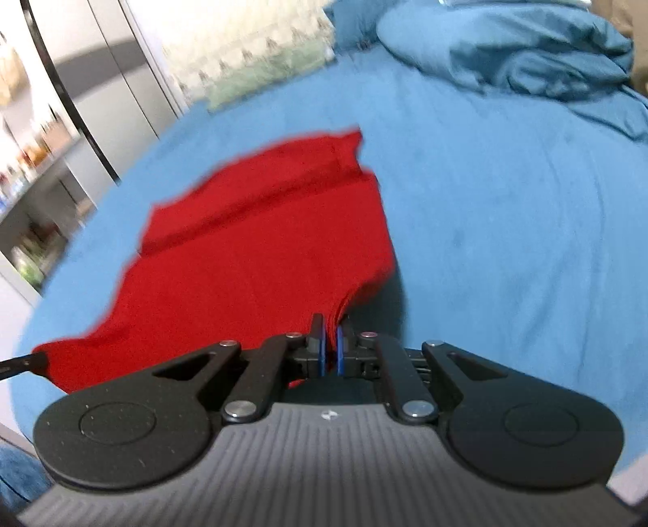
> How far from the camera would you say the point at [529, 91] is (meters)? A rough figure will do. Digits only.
0.42
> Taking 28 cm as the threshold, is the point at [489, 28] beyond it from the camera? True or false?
true
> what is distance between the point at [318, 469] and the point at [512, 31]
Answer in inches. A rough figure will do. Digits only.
27
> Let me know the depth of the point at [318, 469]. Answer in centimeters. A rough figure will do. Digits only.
4
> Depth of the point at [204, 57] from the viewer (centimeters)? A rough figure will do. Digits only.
138
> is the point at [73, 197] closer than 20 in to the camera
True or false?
false
